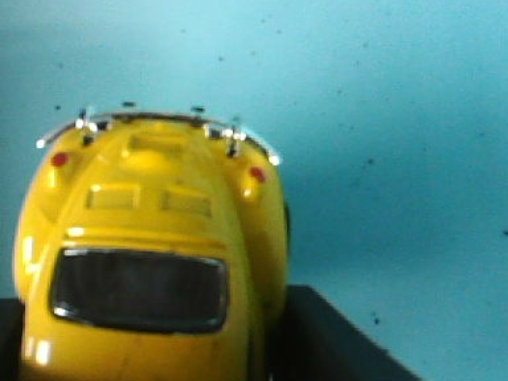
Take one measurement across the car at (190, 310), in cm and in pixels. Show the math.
Real span ≈ 4.2 cm
Endpoints: (27, 310), (282, 310)
Apparent span = 282 − 27 = 255 px
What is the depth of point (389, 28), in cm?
14.7
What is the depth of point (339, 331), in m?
0.099
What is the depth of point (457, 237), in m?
0.144
